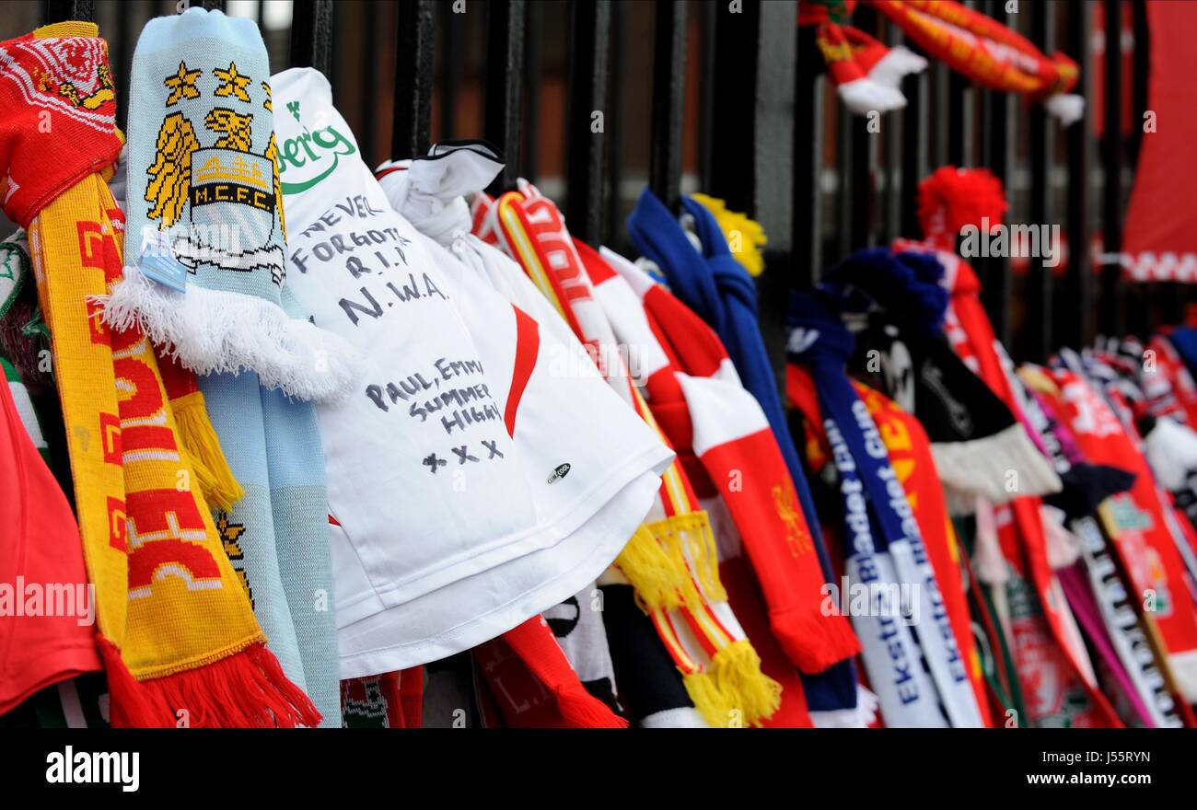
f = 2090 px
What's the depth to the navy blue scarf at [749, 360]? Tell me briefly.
Roughly 2.44 m.

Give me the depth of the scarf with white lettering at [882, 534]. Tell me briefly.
I'd estimate 2.56 m.

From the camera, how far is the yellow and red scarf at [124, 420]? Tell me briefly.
That's 1.76 m.

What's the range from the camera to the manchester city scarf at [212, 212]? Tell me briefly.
About 1.83 m.

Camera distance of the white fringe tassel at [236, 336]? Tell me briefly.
About 1.77 m from the camera.

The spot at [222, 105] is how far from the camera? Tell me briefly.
Somewhere near 1.84 m.

